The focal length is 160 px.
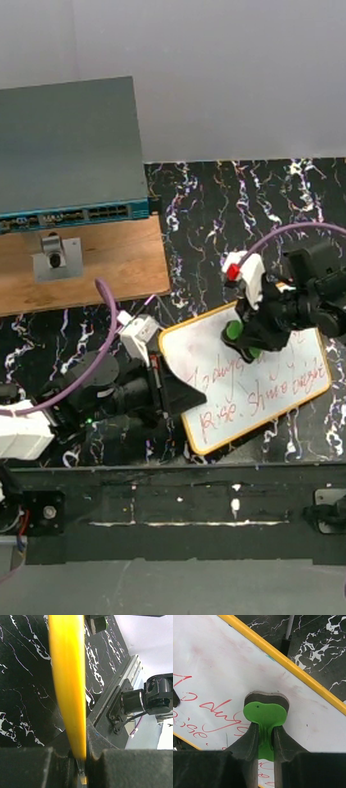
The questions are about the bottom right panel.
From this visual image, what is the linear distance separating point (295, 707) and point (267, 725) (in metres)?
0.033

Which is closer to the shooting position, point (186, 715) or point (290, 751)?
point (290, 751)

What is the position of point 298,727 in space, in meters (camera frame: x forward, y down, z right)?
(0.153, 0.026, 0.039)

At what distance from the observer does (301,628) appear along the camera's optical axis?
0.867 ft

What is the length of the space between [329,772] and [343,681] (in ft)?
0.866

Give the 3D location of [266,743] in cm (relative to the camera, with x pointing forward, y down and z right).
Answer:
(13.4, 3.6, 0.6)

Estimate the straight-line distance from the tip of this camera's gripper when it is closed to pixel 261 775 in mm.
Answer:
114

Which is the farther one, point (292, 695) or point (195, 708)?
point (195, 708)

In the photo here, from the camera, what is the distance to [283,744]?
0.086 m

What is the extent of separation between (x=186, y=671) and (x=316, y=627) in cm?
22.1

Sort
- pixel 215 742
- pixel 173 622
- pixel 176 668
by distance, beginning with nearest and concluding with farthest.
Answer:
pixel 173 622 < pixel 176 668 < pixel 215 742

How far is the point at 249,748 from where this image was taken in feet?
0.266

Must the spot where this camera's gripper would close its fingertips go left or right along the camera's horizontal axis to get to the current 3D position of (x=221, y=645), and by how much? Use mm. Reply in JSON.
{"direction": "left", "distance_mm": 32}

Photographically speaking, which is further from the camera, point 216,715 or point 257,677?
point 216,715

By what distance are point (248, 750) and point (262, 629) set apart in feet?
0.809

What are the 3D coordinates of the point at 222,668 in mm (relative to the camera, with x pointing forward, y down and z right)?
(141, -29, -33)

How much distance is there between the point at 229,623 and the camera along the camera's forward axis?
11.6 centimetres

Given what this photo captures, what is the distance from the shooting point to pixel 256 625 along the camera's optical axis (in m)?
0.276

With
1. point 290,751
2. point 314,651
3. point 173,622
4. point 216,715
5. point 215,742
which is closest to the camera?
point 290,751

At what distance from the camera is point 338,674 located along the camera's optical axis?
0.258 metres

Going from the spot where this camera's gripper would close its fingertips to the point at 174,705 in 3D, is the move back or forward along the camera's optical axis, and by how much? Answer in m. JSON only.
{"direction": "forward", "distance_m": 0.034}

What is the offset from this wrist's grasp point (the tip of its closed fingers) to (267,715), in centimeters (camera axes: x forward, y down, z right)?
(-2.9, -0.8, 0.5)

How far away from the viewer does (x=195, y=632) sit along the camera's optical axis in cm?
12.9

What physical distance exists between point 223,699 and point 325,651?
0.647 ft

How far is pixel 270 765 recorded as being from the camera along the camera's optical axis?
0.206 metres

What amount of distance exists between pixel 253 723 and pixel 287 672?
49 mm

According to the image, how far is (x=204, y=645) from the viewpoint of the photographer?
0.133 meters
